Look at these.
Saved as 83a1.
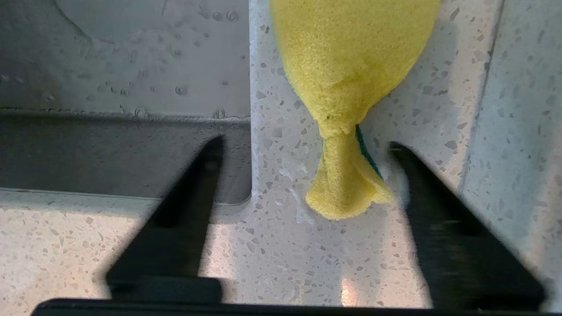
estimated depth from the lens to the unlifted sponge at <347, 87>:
10.9 centimeters
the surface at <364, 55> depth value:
10.7 centimeters
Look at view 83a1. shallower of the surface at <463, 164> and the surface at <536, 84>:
the surface at <536, 84>
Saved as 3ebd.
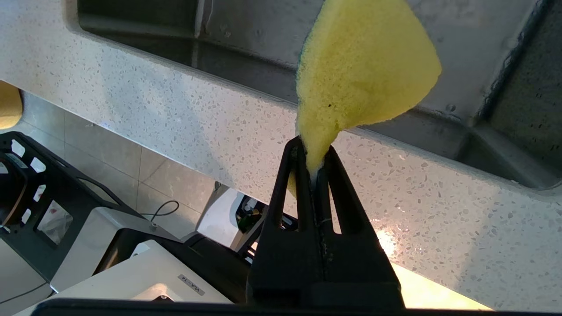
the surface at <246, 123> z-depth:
27.0 centimeters
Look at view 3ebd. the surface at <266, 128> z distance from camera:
26.4 centimeters
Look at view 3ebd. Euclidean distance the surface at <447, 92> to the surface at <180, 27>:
43.1 centimeters
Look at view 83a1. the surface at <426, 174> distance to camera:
9.5 centimeters
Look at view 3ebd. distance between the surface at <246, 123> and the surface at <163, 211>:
154.0 centimeters
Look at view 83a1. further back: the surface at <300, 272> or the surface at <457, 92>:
the surface at <300, 272>
